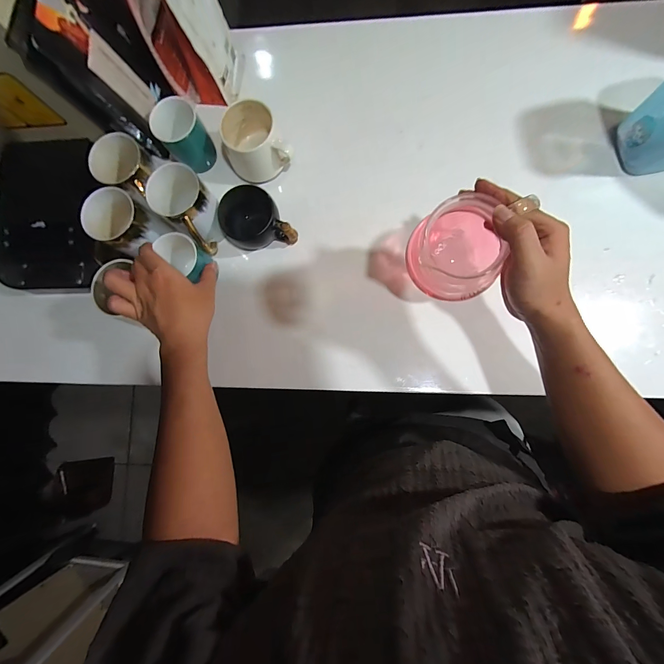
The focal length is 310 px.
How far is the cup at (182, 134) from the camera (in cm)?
47.1
